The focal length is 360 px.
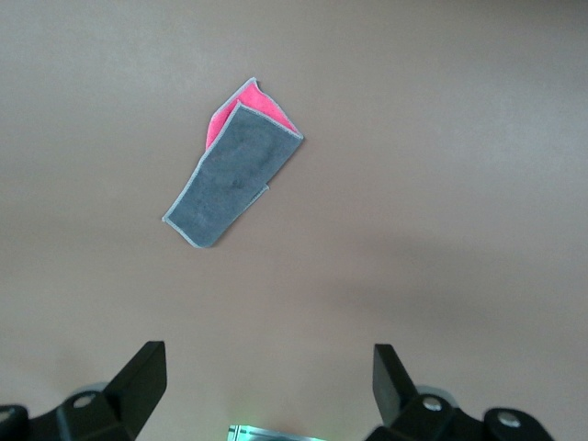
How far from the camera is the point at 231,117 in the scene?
538mm

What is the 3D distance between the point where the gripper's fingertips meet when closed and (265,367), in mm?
522

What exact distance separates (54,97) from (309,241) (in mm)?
452

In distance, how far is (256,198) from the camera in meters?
0.570

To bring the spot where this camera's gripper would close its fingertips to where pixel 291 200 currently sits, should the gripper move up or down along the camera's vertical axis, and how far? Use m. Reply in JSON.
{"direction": "up", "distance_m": 0.094}

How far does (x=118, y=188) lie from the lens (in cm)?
57.2

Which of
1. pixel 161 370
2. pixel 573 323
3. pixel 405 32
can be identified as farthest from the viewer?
pixel 573 323

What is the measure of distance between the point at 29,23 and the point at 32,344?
534mm

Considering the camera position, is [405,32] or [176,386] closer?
[405,32]

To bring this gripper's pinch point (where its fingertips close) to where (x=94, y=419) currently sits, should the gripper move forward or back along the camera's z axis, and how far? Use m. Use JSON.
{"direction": "back", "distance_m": 0.066}

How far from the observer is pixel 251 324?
0.623 meters

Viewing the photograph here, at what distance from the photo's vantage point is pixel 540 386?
643mm

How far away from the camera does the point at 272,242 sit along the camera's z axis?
0.587 m

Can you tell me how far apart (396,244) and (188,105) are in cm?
39.6

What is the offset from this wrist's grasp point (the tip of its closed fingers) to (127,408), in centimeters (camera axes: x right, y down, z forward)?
(-4.5, 0.1, -4.8)

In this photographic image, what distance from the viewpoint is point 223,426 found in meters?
0.674

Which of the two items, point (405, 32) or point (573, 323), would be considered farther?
point (573, 323)

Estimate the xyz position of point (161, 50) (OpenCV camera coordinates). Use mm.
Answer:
(-200, -253, 522)

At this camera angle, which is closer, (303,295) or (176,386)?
(303,295)

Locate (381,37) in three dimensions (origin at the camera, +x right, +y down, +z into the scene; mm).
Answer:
(124, -268, 513)

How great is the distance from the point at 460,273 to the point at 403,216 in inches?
5.58

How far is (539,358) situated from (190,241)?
649 millimetres

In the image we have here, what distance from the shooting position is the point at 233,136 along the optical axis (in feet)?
1.786

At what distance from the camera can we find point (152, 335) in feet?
2.070

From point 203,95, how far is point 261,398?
539 millimetres

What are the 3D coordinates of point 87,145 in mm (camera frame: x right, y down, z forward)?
(-329, -120, 556)

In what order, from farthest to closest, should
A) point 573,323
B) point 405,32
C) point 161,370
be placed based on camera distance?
point 573,323 → point 405,32 → point 161,370
